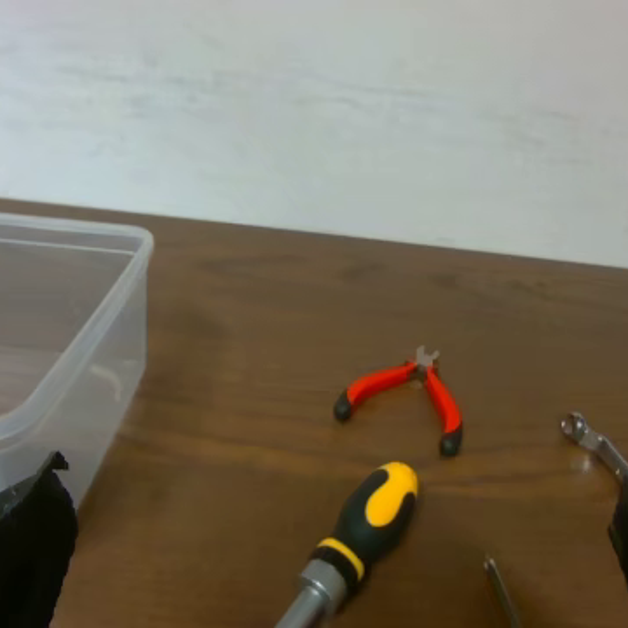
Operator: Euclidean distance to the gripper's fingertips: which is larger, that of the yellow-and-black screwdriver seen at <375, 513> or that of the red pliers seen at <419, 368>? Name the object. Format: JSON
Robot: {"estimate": "red pliers"}
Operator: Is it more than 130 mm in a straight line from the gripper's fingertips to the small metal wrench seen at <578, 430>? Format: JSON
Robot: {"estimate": true}
